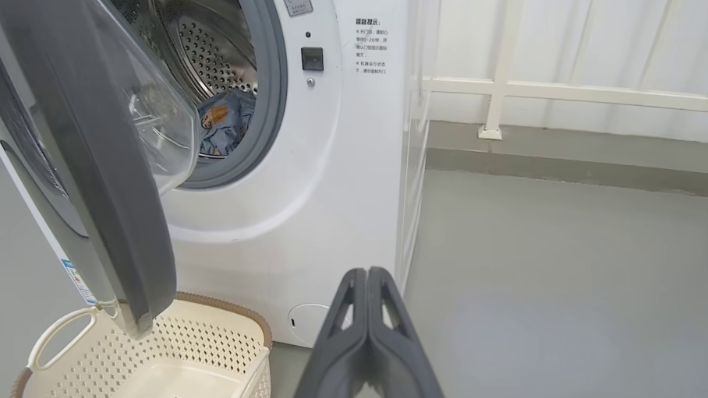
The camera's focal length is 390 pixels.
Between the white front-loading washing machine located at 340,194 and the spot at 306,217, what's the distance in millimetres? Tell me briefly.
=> That's roughly 56 mm.
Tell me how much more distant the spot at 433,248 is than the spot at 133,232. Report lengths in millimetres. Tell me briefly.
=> The spot at 433,248 is 620 mm farther back.
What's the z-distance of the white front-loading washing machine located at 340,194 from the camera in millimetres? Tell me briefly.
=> That's 408 mm.
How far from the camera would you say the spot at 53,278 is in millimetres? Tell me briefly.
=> It's 756 mm away.
